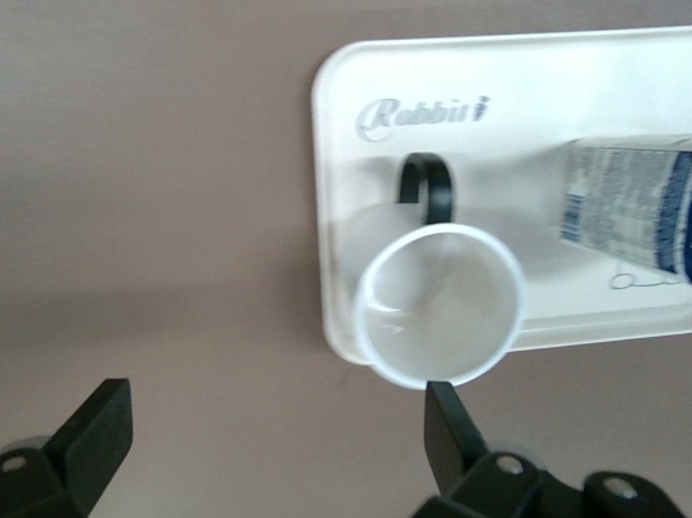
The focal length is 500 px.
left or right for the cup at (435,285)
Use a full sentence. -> The side of the gripper that the cup at (435,285) is on is the right.
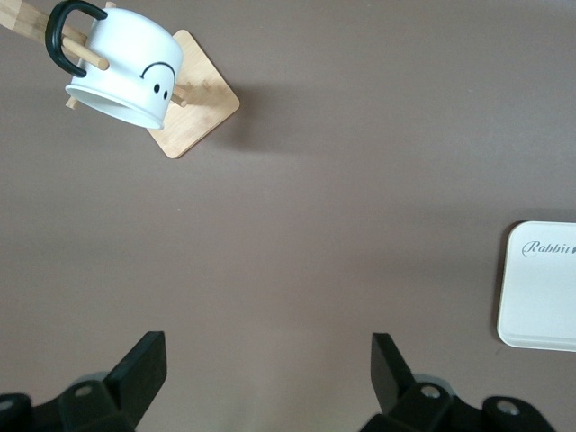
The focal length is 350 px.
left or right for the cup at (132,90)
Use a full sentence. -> The side of the gripper that the cup at (132,90) is on is the left.
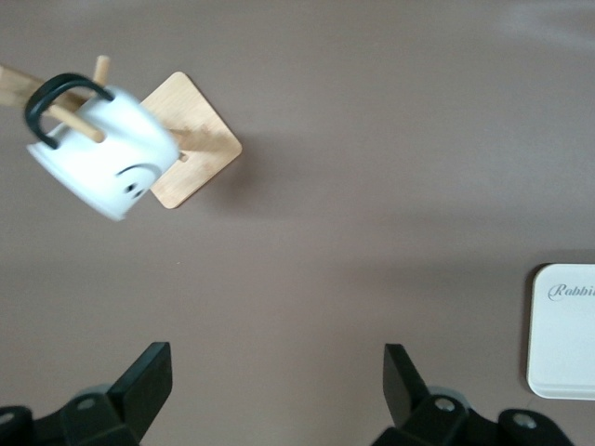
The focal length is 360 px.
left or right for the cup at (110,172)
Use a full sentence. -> The side of the gripper that the cup at (110,172) is on is the left.
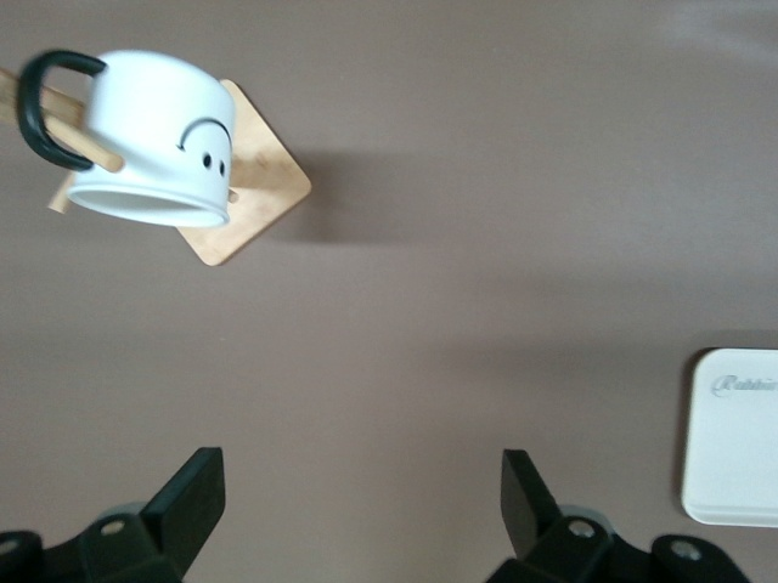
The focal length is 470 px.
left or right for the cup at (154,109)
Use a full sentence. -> The side of the gripper that the cup at (154,109) is on is the left.
